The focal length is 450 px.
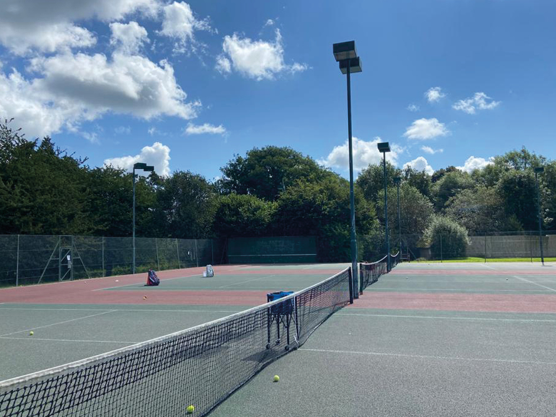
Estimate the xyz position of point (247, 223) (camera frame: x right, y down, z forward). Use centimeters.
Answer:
(-304, 144, 4386)

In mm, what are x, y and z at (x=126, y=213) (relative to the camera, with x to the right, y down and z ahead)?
(-13720, 428, 40318)

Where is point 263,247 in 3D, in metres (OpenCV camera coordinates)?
(-1.34, 3.71, 42.51)

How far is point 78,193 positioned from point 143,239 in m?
5.30

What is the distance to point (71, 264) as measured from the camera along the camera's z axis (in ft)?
82.7

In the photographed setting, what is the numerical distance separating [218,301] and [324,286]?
175 inches

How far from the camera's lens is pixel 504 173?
5460cm

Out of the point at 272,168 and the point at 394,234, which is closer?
the point at 394,234

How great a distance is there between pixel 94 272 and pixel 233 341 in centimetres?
2375

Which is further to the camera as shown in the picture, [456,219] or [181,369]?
[456,219]

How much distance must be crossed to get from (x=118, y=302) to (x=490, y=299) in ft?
37.7

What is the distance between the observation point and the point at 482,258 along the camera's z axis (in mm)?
41001

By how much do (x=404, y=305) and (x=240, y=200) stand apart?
34.0 metres

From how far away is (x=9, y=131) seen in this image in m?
27.7

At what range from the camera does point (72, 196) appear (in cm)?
2872

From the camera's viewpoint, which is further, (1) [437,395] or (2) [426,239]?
(2) [426,239]

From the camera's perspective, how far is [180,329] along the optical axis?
9168mm

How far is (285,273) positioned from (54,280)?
41.9ft

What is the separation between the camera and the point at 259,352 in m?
6.69

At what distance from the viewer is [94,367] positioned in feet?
12.1

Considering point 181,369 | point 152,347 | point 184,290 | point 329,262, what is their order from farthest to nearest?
point 329,262
point 184,290
point 181,369
point 152,347

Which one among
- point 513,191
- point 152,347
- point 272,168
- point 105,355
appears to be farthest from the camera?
point 272,168

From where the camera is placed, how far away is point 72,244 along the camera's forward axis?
83.5 ft
